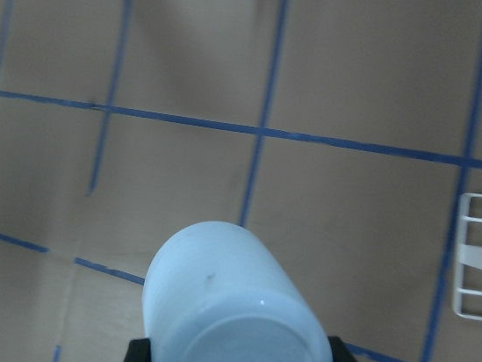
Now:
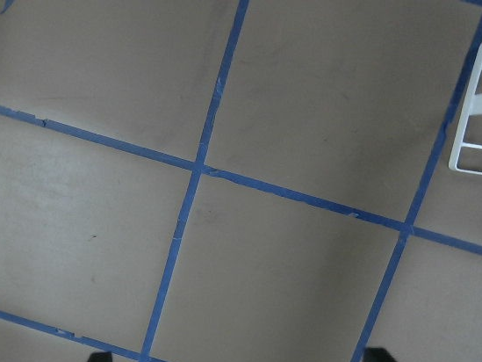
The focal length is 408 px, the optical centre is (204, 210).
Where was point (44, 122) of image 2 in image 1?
[113, 271]
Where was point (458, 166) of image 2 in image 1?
[461, 311]
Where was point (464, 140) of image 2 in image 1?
[463, 286]
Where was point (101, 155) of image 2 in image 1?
hidden
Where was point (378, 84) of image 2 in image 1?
[373, 237]
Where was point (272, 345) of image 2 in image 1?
out of view
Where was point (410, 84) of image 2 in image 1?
[403, 236]
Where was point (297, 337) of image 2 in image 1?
out of view
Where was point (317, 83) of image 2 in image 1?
[318, 237]
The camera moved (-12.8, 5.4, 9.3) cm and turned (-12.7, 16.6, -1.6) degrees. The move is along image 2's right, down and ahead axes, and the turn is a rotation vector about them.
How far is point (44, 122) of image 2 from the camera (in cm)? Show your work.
In image 1: (113, 271)
Lens distortion: small
Without the rotation = (113, 271) rotated by (12.7, -16.6, 1.6) degrees = (-23, 177)
Disparity in x = -23 - 44 = -67 px
Pixels from centre = -23 - 204 = -227 px
Depth = (focal length · move right - pixels from centre · move ahead) / disparity = (408 · (-12.8) - (-227) · 9.3) / (-67) = (-5222.4 - (-2111.1)) / (-67) = -3111.3 / (-67) = 46.4 cm
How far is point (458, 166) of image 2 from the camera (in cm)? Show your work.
In image 1: (461, 311)
Lens distortion: small
Without the rotation = (461, 311) rotated by (12.7, -16.6, 1.6) degrees = (312, 216)
Disparity in x = 312 - 458 = -146 px
Pixels from centre = 312 - 204 = 108 px
Depth = (focal length · move right - pixels from centre · move ahead) / disparity = (408 · (-12.8) - 108 · 9.3) / (-146) = (-5222.4 - 1004.4) / (-146) = -6226.8 / (-146) = 42.6 cm
